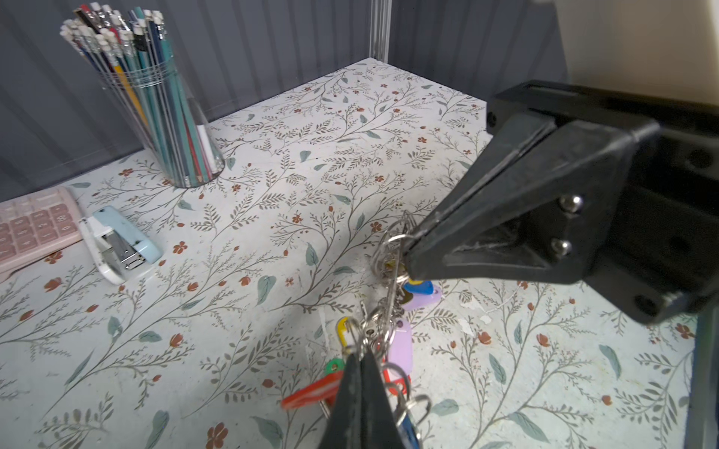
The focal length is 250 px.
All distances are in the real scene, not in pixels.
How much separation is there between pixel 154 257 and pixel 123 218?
0.211 feet

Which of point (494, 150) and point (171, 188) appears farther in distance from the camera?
point (171, 188)

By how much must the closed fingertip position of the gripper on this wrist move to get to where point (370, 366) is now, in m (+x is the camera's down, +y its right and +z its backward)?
(-0.006, 0.005, 0.010)

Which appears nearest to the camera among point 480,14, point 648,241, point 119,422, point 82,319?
point 648,241

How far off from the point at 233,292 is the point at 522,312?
0.31 m

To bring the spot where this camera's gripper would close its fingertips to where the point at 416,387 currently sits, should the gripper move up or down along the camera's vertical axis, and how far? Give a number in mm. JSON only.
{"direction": "down", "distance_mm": 83}

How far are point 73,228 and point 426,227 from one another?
42.6cm

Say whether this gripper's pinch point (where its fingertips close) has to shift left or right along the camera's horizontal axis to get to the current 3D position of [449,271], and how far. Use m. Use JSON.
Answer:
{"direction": "right", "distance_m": 0.040}

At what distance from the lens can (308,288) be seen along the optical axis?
278 millimetres

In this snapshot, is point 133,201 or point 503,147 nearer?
point 503,147

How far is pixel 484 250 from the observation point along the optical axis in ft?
0.39

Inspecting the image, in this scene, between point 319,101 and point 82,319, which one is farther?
point 319,101

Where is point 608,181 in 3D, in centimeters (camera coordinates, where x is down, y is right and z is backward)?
(-1.3, 8.3, -8.4)

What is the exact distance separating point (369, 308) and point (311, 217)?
141 mm

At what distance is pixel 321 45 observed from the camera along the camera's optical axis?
60.6 centimetres

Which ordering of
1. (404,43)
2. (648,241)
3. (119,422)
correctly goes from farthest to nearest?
1. (404,43)
2. (119,422)
3. (648,241)

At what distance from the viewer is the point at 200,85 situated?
18.66 inches

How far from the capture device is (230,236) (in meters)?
0.32

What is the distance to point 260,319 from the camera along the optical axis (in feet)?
0.84

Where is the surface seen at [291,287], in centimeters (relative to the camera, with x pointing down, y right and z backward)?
(6.5, -7.5, -27.8)

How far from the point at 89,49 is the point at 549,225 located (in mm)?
399

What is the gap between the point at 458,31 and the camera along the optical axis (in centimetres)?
56.1

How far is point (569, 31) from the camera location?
0.10 metres

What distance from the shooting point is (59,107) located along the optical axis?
14.42 inches

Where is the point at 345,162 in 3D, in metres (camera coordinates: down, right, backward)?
(-0.095, -0.023, -0.414)

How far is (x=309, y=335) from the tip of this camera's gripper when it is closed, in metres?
0.17

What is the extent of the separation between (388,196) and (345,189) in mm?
64
